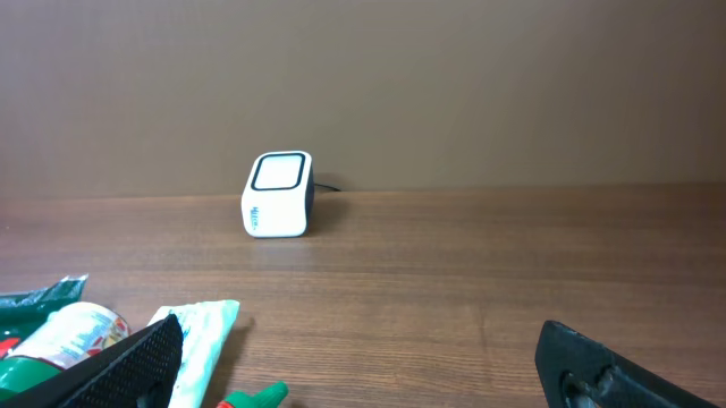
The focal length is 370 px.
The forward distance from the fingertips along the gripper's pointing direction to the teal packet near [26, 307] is 0.220 meters.
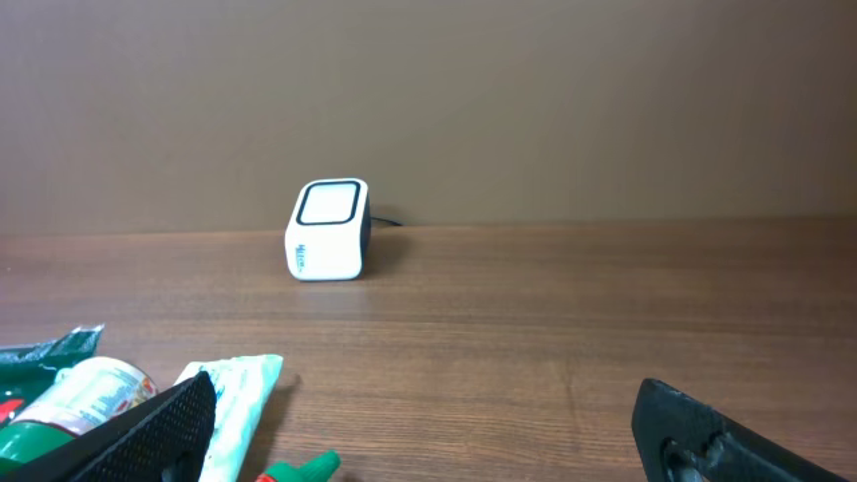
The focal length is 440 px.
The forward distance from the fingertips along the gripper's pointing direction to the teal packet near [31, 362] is 0.222 meters.
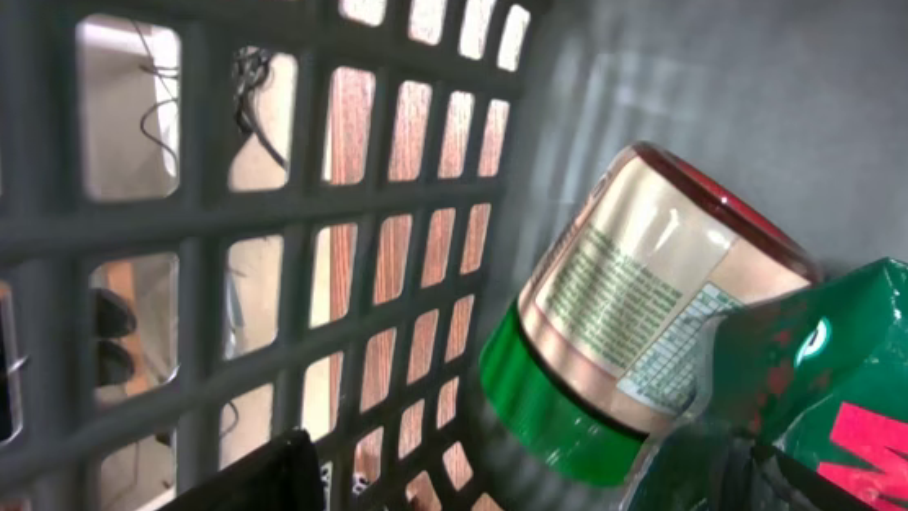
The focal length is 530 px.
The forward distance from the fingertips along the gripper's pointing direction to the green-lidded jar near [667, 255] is 0.045 meters.
